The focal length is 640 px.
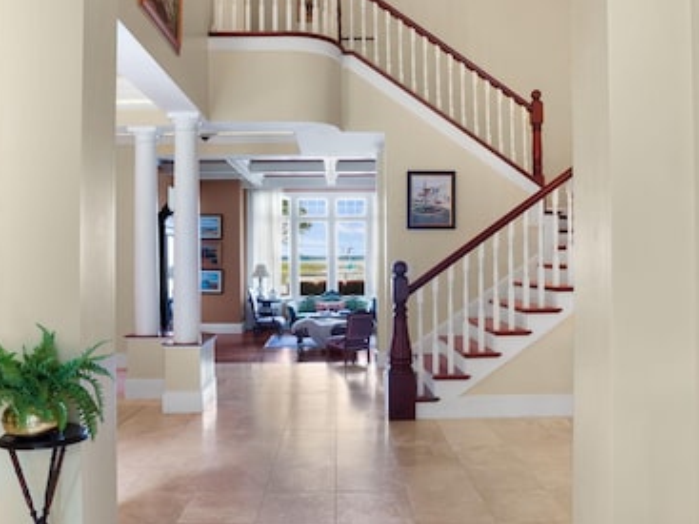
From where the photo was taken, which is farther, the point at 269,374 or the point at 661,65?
the point at 269,374

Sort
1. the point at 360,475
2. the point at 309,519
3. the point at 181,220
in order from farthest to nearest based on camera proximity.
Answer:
the point at 181,220 → the point at 360,475 → the point at 309,519

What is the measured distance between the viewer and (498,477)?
4.19m

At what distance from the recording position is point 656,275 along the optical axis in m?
2.37

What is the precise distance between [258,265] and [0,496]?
1076 cm

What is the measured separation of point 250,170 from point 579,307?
9.36m

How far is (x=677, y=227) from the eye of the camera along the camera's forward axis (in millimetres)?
2373

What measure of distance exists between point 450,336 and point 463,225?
1.81 meters

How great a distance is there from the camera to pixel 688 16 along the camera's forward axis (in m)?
2.36

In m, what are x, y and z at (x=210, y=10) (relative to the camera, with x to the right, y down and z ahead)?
(-1.42, -2.56, 6.37)

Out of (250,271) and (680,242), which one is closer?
(680,242)

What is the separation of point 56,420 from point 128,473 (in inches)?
93.6

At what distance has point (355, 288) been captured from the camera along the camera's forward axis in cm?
1395

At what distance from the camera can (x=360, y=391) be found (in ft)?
22.1

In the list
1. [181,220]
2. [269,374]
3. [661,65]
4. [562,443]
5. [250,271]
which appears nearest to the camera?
[661,65]

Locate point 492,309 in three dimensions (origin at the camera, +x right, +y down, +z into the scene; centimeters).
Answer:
(144, 48, 650)

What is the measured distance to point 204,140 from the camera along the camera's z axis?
8016 millimetres

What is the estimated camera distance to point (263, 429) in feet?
17.3

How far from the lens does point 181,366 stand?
580 cm

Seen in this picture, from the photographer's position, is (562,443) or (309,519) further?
(562,443)

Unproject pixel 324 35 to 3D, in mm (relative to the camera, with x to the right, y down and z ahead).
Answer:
(-268, -2421, 6703)

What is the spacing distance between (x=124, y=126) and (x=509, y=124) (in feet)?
13.9

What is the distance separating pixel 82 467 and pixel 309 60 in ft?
16.5
